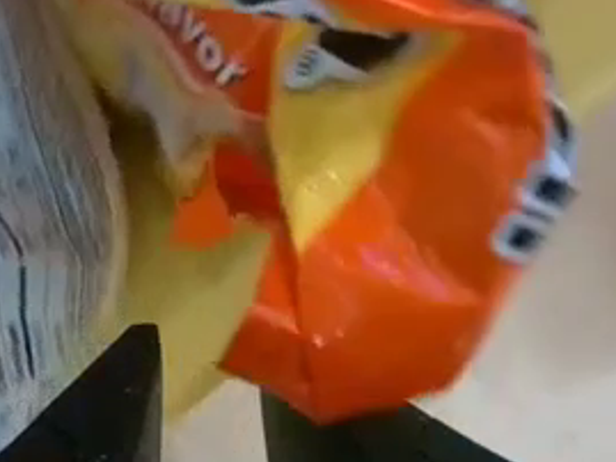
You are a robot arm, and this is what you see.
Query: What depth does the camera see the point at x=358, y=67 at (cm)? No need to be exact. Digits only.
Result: 8
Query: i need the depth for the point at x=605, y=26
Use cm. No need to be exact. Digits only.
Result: 14
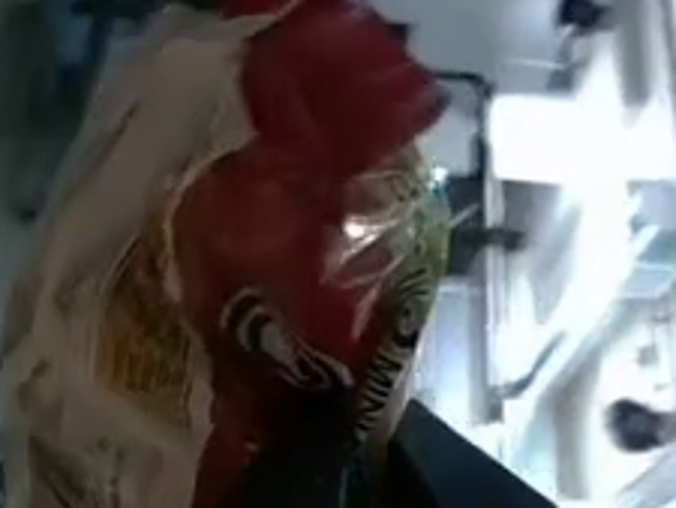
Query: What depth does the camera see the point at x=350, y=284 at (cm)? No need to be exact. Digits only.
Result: 10
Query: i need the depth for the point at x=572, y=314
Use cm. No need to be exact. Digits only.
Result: 429
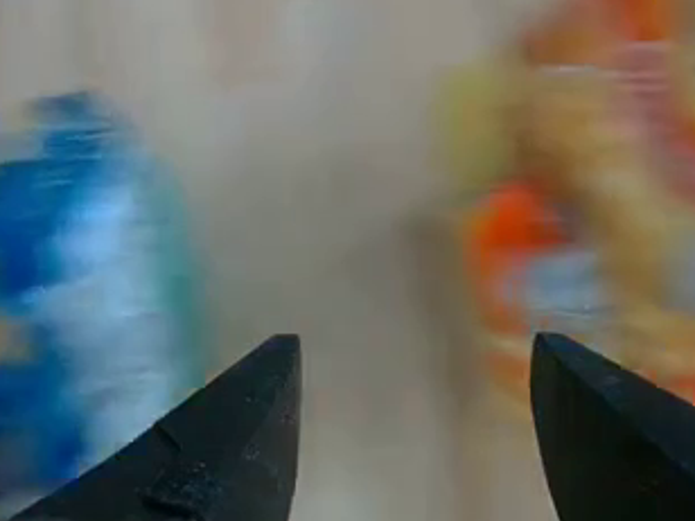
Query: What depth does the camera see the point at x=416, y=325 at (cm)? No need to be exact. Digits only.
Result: 28
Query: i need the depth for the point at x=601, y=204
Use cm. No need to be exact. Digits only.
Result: 20
